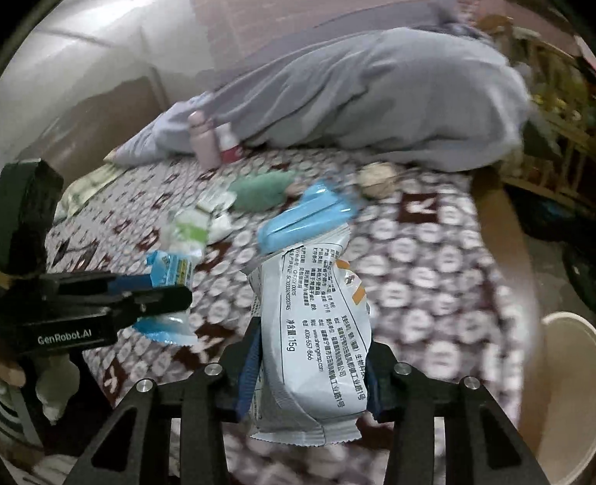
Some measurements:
1. How distant is point (245, 218) from point (438, 148) (metres)?
about 0.298 m
2. From where this photo was taken, how far away is the white snack bag at (312, 337) (metres)?
about 0.092 m
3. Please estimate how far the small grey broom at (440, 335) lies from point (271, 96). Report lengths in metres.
small grey broom not visible
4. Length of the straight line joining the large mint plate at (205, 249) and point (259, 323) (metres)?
not in frame
